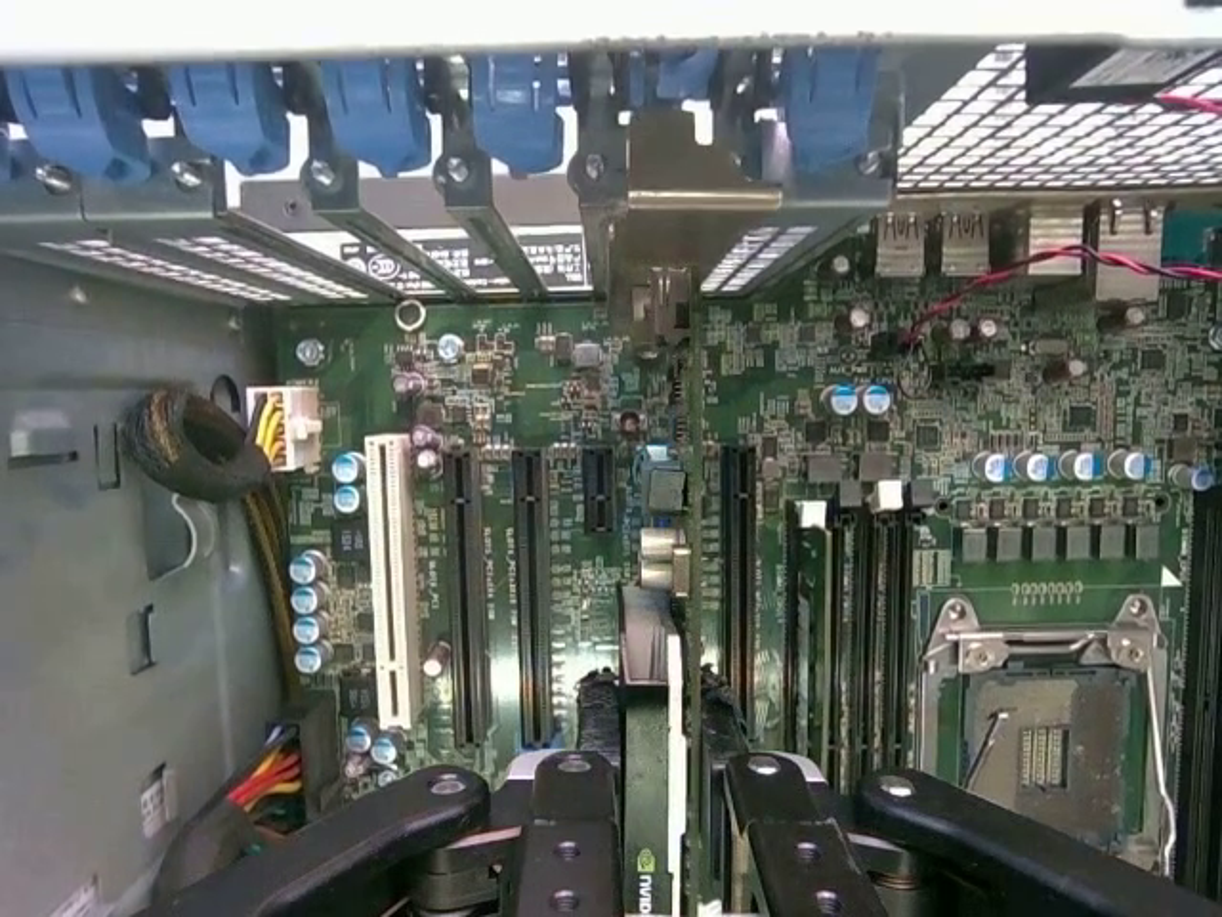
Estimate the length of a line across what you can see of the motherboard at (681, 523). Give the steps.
True size ≈ 27.3 cm
Edges: (290, 489), (1188, 569)
Size in the image = √((1188 − 290)² + (569 − 489)²) = 902 px
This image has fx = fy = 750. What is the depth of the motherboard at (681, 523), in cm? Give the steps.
Depth = focal length × true size / size in the image = 750 × 27.3 / 902 = 22.7 cm
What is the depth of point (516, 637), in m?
0.23
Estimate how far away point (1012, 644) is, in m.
0.23
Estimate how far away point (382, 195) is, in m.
0.11
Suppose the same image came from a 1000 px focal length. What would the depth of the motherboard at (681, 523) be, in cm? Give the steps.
Depth = focal length × true size / size in the image = 1000 × 27.3 / 902 = 30.3 cm
